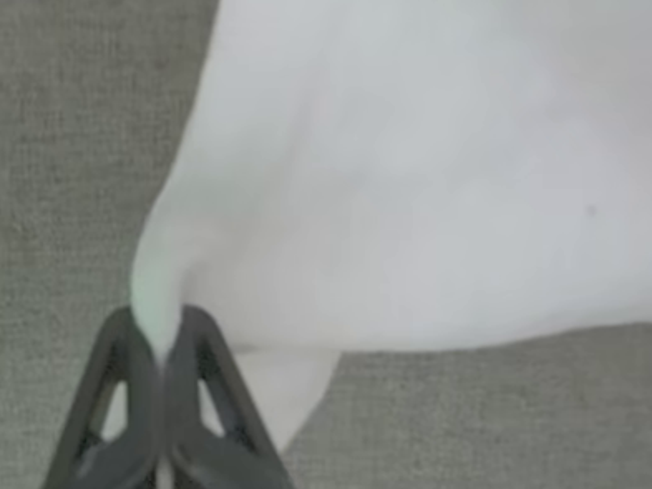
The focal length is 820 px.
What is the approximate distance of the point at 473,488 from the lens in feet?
0.74

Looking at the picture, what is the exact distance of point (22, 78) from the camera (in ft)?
0.59

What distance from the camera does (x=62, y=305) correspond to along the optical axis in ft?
0.62

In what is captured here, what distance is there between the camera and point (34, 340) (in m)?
0.19

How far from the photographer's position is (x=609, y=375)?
230mm

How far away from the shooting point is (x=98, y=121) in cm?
18.5
